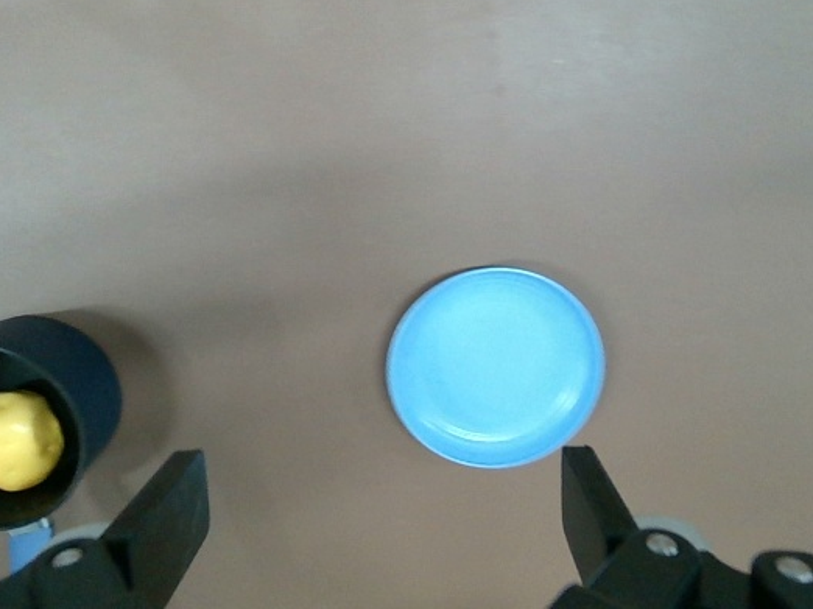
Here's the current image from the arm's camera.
What sign is the lumpy yellow potato's horizontal offset from centre if leftward counts as positive, positive or negative?
positive

Which side of the lumpy yellow potato do I nudge, right or left, so it ends up closer to the middle of the image?
left

Would a photo of the lumpy yellow potato taken from the same distance as one of the blue plate at (494, 363) show it smaller?
yes

